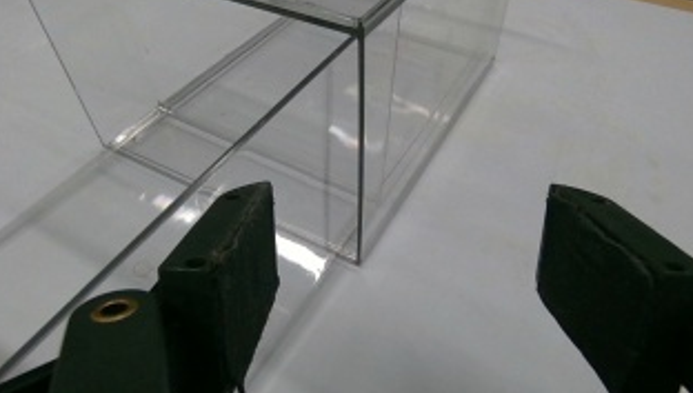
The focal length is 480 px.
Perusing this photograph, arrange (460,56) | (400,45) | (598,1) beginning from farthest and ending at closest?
(598,1) → (460,56) → (400,45)

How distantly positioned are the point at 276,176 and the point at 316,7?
0.123 meters

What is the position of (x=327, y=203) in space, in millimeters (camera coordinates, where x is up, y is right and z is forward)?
(-3, -9, 237)

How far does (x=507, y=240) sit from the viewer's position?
21.9cm

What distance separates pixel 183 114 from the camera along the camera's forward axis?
28.1 cm

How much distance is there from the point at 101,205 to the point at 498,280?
189mm

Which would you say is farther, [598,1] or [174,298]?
[598,1]

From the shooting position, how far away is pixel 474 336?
0.188 metres

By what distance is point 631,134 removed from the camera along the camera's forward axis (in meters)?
0.269

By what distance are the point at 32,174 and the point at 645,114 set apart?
1.125 feet

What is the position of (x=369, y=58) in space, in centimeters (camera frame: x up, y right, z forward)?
(3.9, 0.7, 13.8)

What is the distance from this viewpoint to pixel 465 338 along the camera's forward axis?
187 millimetres

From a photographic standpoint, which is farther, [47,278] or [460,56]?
[460,56]

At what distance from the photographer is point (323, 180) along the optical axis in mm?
247

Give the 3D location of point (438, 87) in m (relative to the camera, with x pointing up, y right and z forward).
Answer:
(0.051, 0.043, 0.224)

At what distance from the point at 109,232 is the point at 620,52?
13.27 inches

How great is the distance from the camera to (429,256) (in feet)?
0.703

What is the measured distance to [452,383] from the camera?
0.176m

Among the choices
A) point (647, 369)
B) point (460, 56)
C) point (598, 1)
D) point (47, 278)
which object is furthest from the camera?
point (598, 1)

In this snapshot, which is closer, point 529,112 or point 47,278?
point 47,278

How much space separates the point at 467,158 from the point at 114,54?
0.183 m

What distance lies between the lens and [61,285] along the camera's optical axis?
0.209m

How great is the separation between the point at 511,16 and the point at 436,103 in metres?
0.174
